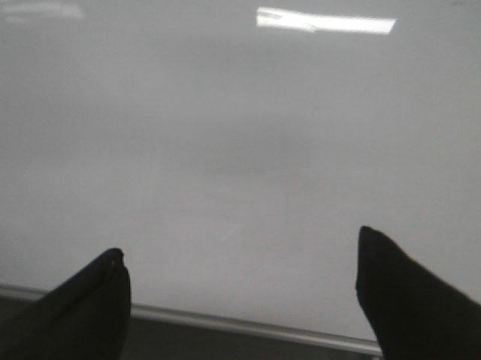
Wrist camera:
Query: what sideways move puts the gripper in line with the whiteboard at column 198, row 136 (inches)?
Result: Left by 1.6 in.
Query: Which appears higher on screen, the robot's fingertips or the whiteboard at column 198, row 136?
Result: The whiteboard at column 198, row 136.
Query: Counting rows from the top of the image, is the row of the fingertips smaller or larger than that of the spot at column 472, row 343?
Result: Smaller.
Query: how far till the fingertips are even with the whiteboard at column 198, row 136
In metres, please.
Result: 0.230 m.
